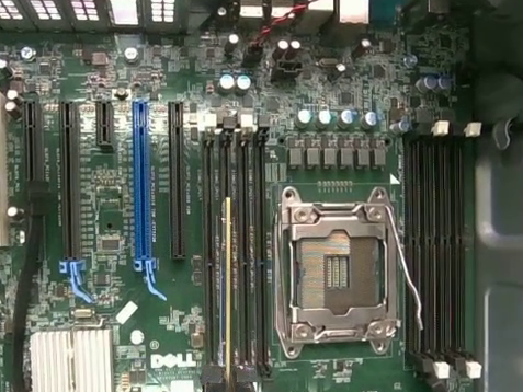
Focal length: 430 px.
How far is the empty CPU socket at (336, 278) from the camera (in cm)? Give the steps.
Physical span ≈ 8.3 cm
Edges: (335, 204), (337, 342)
Span in pixels = √((337 − 335)² + (342 − 204)²) = 138 px
Distance from the camera = focal length × physical span / span in pixels = 430 × 8.3 / 138 = 25.9 cm
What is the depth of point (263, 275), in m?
0.257
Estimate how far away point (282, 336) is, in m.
0.260
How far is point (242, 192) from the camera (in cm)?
25.5
